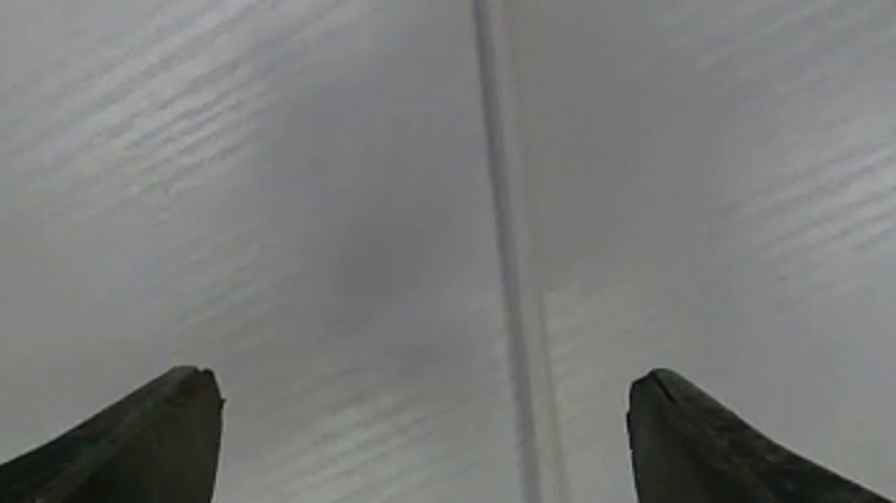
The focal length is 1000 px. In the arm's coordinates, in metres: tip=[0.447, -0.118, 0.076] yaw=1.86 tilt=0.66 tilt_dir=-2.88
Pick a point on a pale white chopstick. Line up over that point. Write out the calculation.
Pale white chopstick: at (506, 156)
Where the gripper would land: (427, 288)
Offset right in the picture: about 0.016 m
Offset up in the picture: about 0.026 m
Picture right, in the arm's axes = (cos(yaw), sin(yaw)) = (cos(1.86), sin(1.86)) = (-0.285, 0.958)
Picture up, in the arm's axes = (-sin(yaw), cos(yaw)) = (-0.958, -0.285)
Move = offset right * picture right + offset up * picture up = 0.016 * (-0.285, 0.958) + 0.026 * (-0.958, -0.285) = (-0.029, 0.008) m
Goal = tip + move = (0.447, -0.118) + (-0.029, 0.008) = (0.418, -0.110) m
Distance to move = sqrt((-0.029)^2 + 0.008^2) = 0.030 m
Lined up before moving (within 0.02 m)? 0.030 >= 0.02, so no
